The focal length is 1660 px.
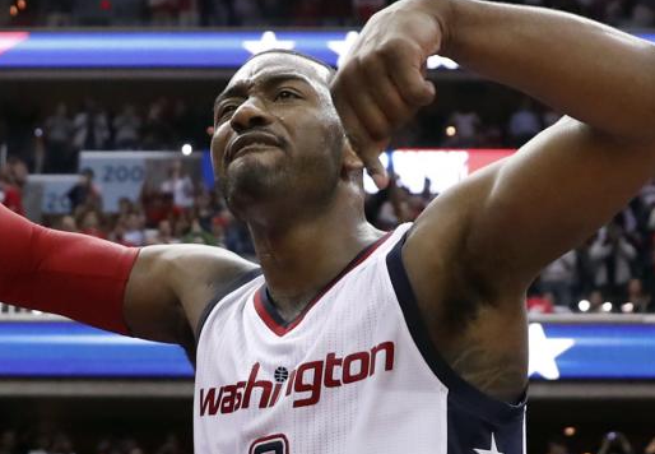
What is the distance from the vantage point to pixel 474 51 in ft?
7.99

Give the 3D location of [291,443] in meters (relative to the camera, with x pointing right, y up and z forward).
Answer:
(-0.06, -0.37, 2.84)

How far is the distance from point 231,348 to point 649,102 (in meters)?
1.01

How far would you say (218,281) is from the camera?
11.3ft

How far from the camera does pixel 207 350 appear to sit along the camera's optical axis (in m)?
3.20

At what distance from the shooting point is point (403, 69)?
7.31 feet

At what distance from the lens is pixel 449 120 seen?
71.3 feet

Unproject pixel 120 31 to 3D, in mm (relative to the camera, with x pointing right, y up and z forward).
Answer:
(-2751, 2596, 22170)

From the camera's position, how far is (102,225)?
58.5ft

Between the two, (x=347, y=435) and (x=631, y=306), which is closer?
(x=347, y=435)

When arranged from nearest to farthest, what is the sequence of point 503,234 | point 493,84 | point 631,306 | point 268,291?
point 503,234
point 268,291
point 631,306
point 493,84

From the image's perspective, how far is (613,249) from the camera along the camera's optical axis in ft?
58.5

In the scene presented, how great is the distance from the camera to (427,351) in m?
2.76

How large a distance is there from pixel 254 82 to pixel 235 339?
1.59ft

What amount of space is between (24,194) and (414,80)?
56.9 feet

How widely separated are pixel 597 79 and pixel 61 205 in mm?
16812

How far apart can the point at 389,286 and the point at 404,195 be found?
15343 millimetres

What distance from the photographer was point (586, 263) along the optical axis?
17.8m

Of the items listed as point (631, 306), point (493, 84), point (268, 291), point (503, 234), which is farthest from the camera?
point (493, 84)

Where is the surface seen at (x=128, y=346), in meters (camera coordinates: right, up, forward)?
(-2.15, -1.28, 17.83)

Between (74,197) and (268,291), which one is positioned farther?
(74,197)

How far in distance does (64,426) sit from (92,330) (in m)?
2.71

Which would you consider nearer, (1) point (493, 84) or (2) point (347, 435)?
(2) point (347, 435)
